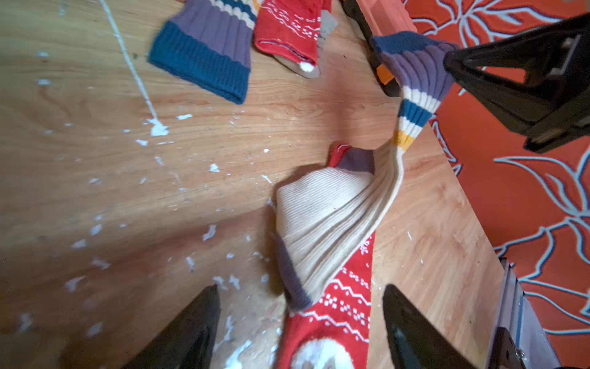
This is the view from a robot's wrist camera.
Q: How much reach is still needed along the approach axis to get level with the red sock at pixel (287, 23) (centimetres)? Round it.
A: 24cm from the fingertips.
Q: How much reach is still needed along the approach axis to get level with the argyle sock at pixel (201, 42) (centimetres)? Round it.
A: 14cm from the fingertips.
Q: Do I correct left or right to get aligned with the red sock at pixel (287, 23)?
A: The red sock at pixel (287, 23)? left.
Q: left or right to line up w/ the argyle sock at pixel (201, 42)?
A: Easy: left.
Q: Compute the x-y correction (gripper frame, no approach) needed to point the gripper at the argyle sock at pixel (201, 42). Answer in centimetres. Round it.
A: It's 8cm to the left and 11cm up in the gripper's frame.
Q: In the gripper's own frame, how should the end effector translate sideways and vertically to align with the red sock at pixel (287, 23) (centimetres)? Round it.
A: Aligning the claw with the red sock at pixel (287, 23) in the gripper's frame takes 1cm to the left and 13cm up.
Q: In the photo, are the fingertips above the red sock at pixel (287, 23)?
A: No.
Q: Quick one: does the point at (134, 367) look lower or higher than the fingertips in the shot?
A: The point at (134, 367) is lower in the shot.
